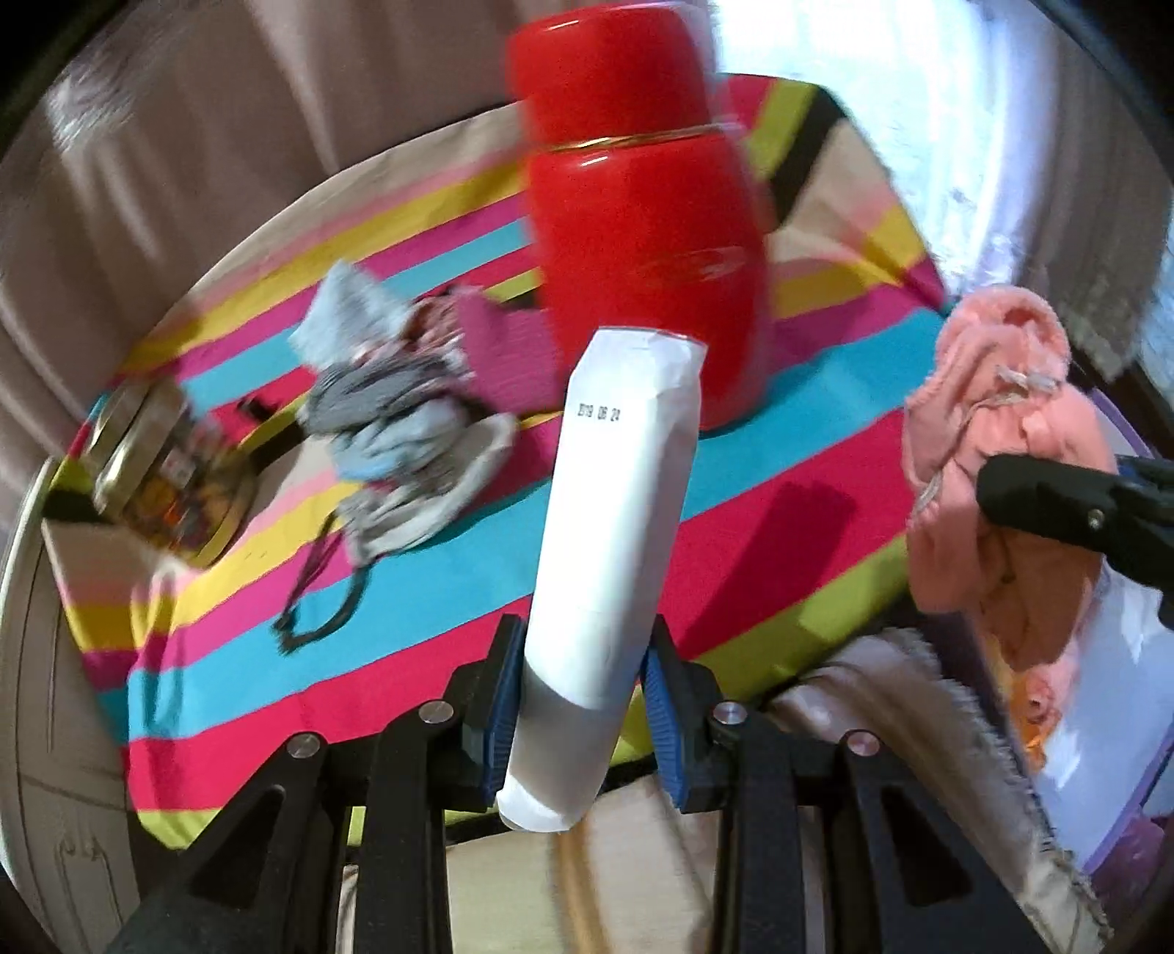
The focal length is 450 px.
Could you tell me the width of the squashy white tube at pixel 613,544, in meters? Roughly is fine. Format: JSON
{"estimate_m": 0.03}
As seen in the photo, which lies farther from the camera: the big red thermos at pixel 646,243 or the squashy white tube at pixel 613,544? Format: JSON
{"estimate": "big red thermos"}
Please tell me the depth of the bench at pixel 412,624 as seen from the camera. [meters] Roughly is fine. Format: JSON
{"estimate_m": 0.24}
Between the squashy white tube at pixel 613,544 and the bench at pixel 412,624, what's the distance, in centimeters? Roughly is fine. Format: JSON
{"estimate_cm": 18}
